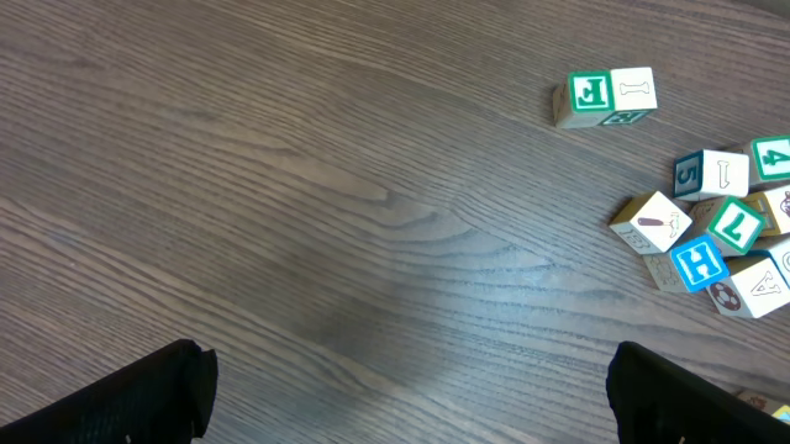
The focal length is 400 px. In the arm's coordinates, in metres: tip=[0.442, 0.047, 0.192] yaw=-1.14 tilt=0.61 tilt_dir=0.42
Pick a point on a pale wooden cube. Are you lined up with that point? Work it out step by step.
Pale wooden cube: pixel (651, 222)
Where the gripper would land if lowered vertically: (393, 312)
Offset right in the image ≈ 0.171 m
Offset up in the image ≈ 0.061 m
Image right, in the arm's axes = (cos(yaw), sin(yaw)) = (cos(-1.14), sin(-1.14)) = (0.418, -0.909)
Image up, in the arm's axes = (-sin(yaw), cos(yaw)) = (0.909, 0.418)
Move = offset right × image right + offset up × image up = 0.171 × (0.418, -0.909) + 0.061 × (0.909, 0.418) = (0.127, -0.130) m
Target = tip + move = (0.442, 0.047) + (0.127, -0.130) = (0.569, -0.083) m
Distance to move = √(0.127² + (-0.130)²) = 0.182 m
Lined up (within 0.02 m)? 0.182 ≥ 0.02, so no
